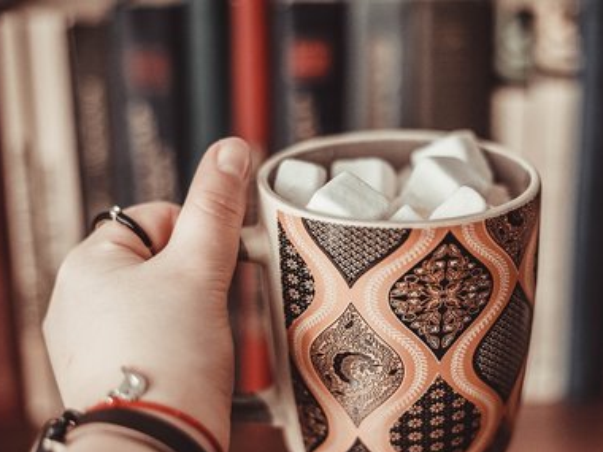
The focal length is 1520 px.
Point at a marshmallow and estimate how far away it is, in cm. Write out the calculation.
Location: (349, 199)
Edges: (313, 195), (387, 205)
Size in pixels = √((387 − 313)² + (205 − 195)²) = 75 px
Actual size ≈ 2.3 cm
Depth = focal length × actual size / size in pixels = 1520 × 2.3 / 75 = 46.6 cm
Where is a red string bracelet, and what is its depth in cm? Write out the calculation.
Location: (167, 413)
Edges: (97, 403), (222, 449)
Size in pixels = √((222 − 97)² + (449 − 403)²) = 133 px
Actual size ≈ 3.9 cm
Depth = focal length × actual size / size in pixels = 1520 × 3.9 / 133 = 44.6 cm
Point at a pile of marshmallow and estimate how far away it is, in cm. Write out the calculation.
Location: (391, 191)
Edges: (273, 187), (505, 187)
Size in pixels = 505 − 273 = 232 px
Actual size ≈ 7.5 cm
Depth = focal length × actual size / size in pixels = 1520 × 7.5 / 232 = 49.1 cm
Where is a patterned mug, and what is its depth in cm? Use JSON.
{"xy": [397, 327], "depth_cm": 45.6}
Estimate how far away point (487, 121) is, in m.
0.74
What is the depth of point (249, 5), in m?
0.71
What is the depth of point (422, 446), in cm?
47.8
